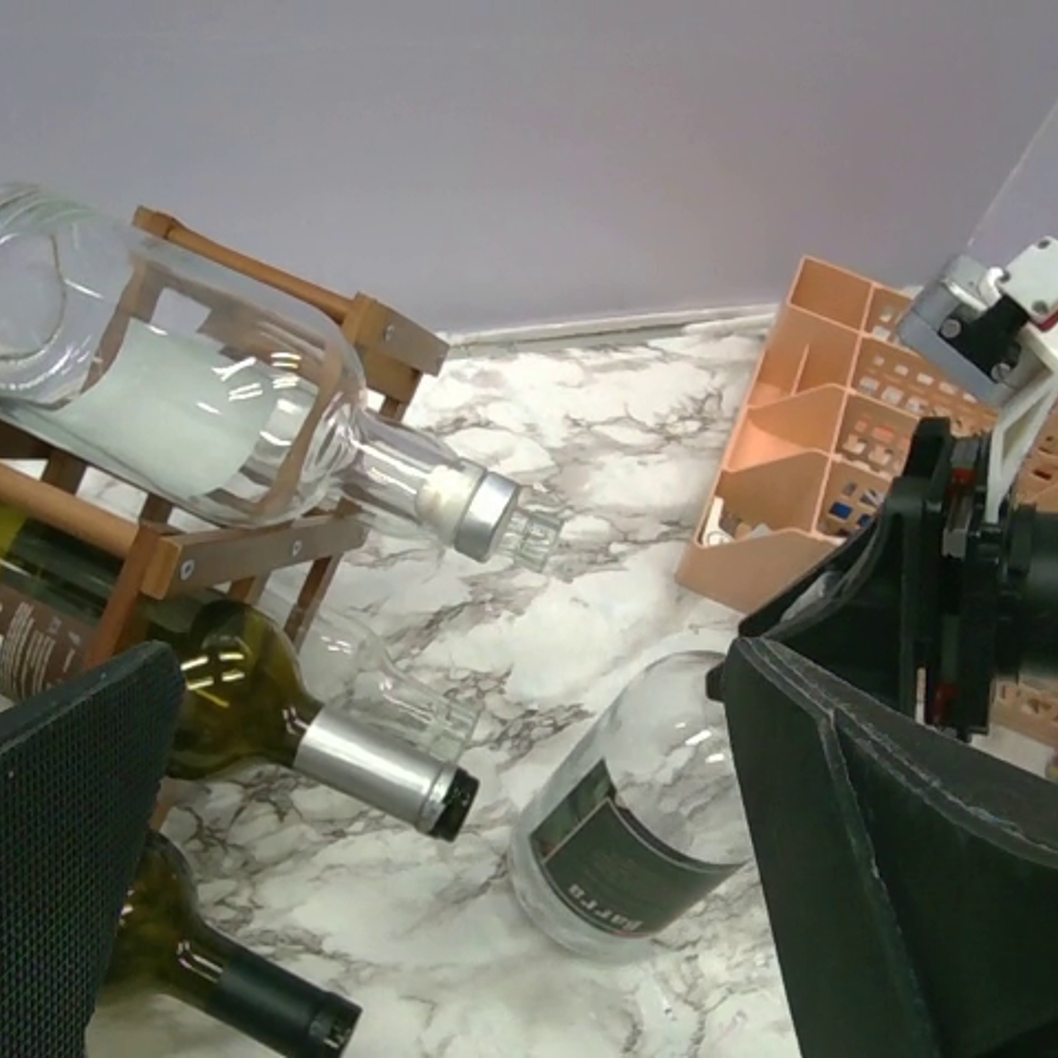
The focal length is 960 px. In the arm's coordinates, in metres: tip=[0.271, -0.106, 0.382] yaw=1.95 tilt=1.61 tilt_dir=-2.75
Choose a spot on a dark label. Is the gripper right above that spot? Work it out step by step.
Dark label: at (620, 876)
Spot straight below the gripper: below the image
Error right in the image ≈ 0.117 m
Error up in the image ≈ 0.089 m
Image right, in the arm's axes = (cos(yaw), sin(yaw)) = (cos(1.95), sin(1.95)) = (-0.370, 0.929)
Image up, in the arm's axes = (-sin(yaw), cos(yaw)) = (-0.929, -0.370)
Move = error right * image right + error up * image up = 0.117 * (-0.370, 0.929) + 0.089 * (-0.929, -0.370) = (-0.126, 0.076) m
Goal = tip + move = (0.271, -0.106) + (-0.126, 0.076) = (0.145, -0.030) m
Length of the move = sqrt((-0.126)^2 + 0.076^2) = 0.147 m
Lined up (within 0.02 m)? 0.147 >= 0.02, so no
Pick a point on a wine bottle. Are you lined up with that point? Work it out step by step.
Wine bottle: at (192, 386)
Spot straight below the gripper: below the image
Error right in the image ≈ -0.084 m
Error up in the image ≈ 0.198 m
Image right, in the arm's axes = (cos(yaw), sin(yaw)) = (cos(1.95), sin(1.95)) = (-0.370, 0.929)
Image up, in the arm's axes = (-sin(yaw), cos(yaw)) = (-0.929, -0.370)
Move = error right * image right + error up * image up = -0.084 * (-0.370, 0.929) + 0.198 * (-0.929, -0.370) = (-0.153, -0.151) m
Goal = tip + move = (0.271, -0.106) + (-0.153, -0.151) = (0.118, -0.257) m
Length of the move = sqrt((-0.153)^2 + (-0.151)^2) = 0.215 m
Lined up (within 0.02 m)? 0.215 >= 0.02, so no
